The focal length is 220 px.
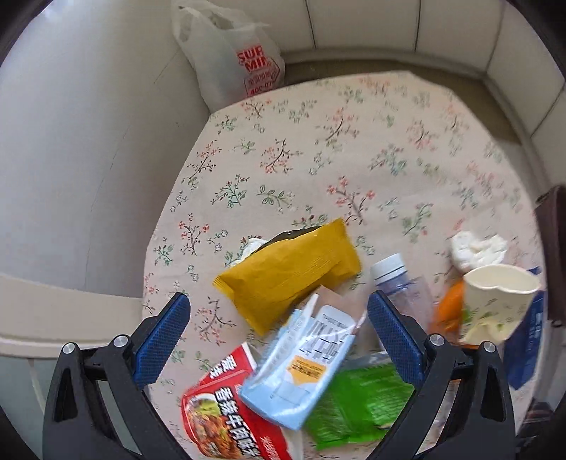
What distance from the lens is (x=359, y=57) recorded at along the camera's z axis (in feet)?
1.982

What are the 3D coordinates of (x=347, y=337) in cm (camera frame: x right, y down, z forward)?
(5.6, 8.4, 15.7)

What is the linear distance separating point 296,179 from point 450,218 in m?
0.196

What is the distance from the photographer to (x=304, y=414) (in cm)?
10.9

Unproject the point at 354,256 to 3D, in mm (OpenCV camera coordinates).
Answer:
(71, 20, 198)

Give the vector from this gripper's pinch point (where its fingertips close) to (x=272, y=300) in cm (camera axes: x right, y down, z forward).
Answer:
(-0.5, 2.4, 5.9)

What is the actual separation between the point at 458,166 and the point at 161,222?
434 millimetres

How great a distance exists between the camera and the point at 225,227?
10.35 inches

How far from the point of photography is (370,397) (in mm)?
132

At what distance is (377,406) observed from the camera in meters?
0.127

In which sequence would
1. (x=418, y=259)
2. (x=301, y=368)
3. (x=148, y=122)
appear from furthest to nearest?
(x=148, y=122), (x=418, y=259), (x=301, y=368)

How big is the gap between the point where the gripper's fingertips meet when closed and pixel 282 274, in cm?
5.8

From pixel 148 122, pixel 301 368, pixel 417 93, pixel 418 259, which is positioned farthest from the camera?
pixel 148 122

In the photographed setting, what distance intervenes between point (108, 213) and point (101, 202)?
0.028 m

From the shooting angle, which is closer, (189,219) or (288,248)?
(288,248)

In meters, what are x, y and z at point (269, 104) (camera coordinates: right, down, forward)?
(-0.016, -0.211, 0.308)

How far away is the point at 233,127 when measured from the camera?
0.312m

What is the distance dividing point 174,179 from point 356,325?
538 mm

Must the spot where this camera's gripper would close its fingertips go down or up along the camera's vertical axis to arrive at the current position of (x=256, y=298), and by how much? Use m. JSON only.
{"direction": "down", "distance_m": 0.023}

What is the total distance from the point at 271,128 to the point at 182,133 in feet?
1.258

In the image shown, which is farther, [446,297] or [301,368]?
[446,297]

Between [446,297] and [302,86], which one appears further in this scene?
[302,86]

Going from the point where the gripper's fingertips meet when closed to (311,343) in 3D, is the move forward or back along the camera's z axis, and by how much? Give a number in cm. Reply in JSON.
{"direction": "forward", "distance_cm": 2.6}

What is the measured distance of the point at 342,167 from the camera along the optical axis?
0.246m

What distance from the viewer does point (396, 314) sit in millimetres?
81

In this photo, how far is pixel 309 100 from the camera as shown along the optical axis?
29.1 centimetres

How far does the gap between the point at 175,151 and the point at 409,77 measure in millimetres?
577
